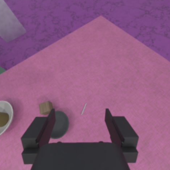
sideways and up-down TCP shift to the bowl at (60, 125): Left by 0.063 m, down by 0.128 m.
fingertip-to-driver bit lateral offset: Right by 0.012 m.
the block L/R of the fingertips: Left.
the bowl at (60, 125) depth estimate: 0.293 m.
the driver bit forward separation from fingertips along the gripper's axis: 0.145 m.
